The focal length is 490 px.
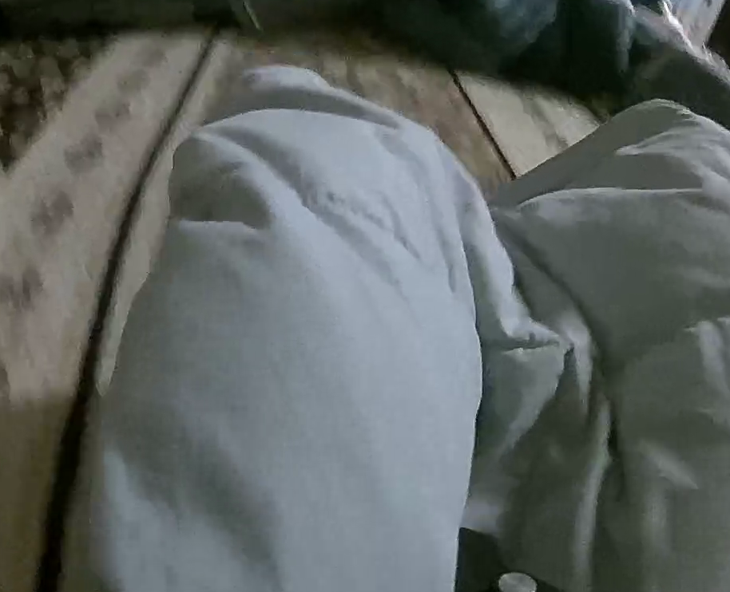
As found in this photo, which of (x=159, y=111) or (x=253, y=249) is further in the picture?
(x=159, y=111)

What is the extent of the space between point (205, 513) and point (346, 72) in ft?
2.77

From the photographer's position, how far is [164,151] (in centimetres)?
54.5

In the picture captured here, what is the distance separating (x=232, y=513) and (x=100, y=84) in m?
0.82

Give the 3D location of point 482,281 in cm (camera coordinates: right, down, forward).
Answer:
(3.4, -0.5, 14.1)

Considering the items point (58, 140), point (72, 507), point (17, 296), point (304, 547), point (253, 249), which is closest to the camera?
point (304, 547)

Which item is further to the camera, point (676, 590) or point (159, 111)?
point (159, 111)

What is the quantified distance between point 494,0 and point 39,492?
3.176ft

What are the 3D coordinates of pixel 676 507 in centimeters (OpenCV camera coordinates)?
(8.5, 5.3, 10.4)

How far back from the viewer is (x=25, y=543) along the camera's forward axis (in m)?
0.23

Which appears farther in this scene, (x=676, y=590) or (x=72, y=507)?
(x=72, y=507)

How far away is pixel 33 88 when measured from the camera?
642mm

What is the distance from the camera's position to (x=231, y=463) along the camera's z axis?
66mm

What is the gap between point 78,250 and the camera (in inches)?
16.33

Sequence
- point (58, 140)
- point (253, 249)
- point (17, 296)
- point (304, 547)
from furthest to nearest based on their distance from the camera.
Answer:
point (58, 140) > point (17, 296) > point (253, 249) > point (304, 547)

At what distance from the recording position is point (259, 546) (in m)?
0.06

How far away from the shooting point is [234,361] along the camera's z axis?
7.5 cm

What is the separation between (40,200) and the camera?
0.46 metres

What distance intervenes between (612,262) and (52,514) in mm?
342

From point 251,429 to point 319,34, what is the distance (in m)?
0.98

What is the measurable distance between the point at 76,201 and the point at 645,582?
0.56 meters

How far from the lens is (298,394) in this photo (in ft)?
0.24

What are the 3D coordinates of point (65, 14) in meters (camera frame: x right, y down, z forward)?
(-0.569, -0.588, 0.726)
